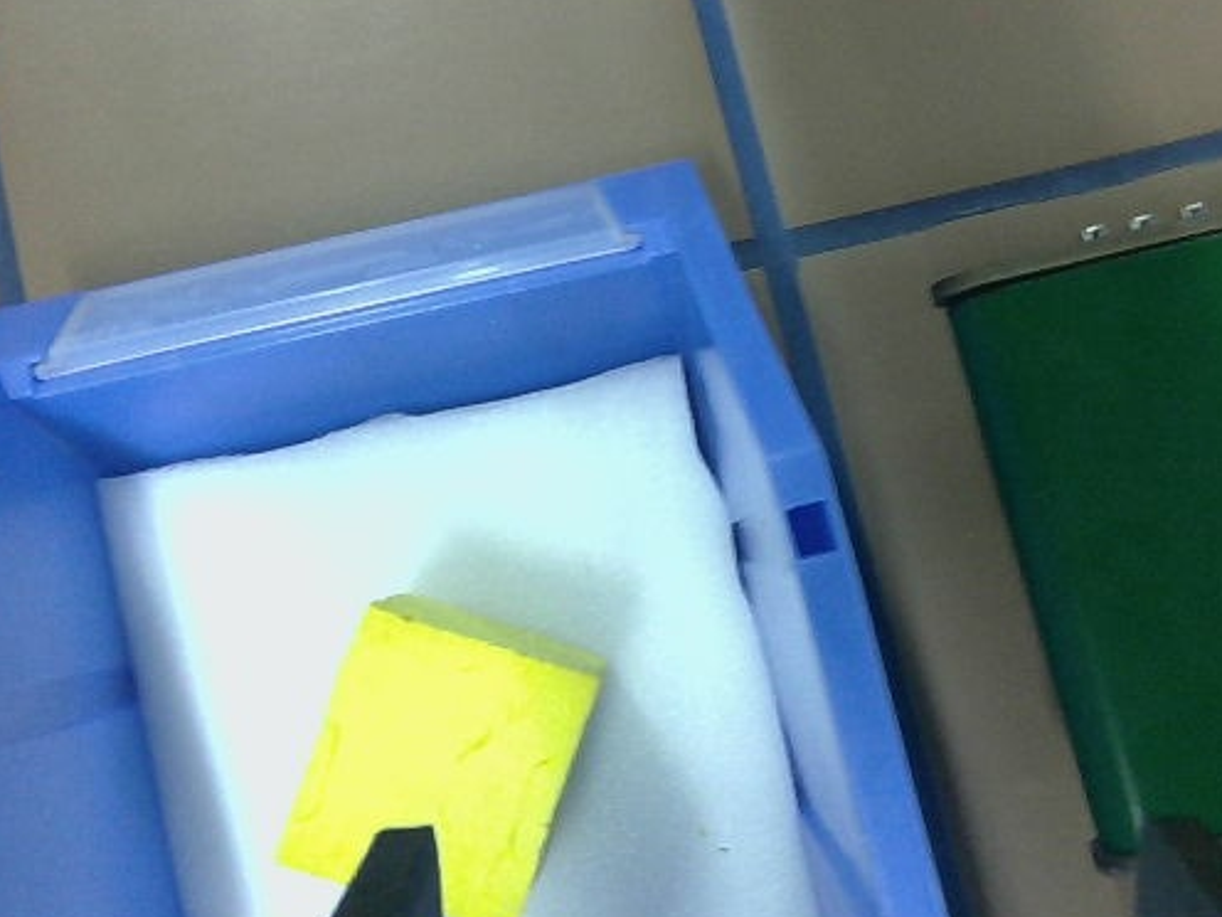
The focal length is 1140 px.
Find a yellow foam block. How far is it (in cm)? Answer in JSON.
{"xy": [457, 711], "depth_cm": 25.9}
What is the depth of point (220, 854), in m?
0.310
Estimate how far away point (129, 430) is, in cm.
30.8
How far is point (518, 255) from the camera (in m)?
0.299
